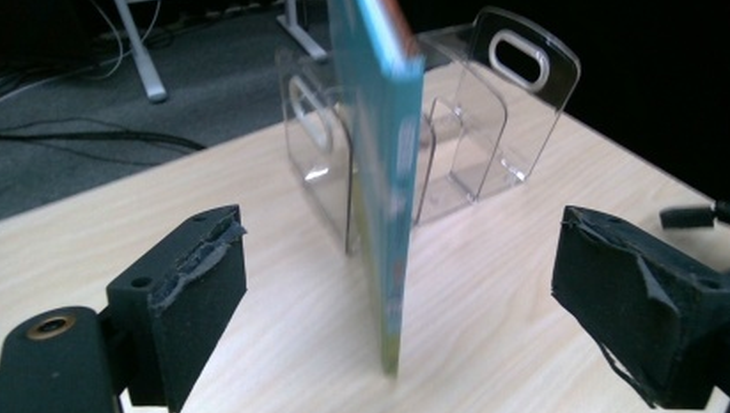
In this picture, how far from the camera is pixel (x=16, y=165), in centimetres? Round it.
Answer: 134 cm
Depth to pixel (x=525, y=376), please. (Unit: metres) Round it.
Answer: 0.30 m
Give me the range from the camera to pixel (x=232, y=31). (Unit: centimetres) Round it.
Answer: 215 cm
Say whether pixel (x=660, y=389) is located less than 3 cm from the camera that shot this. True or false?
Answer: false
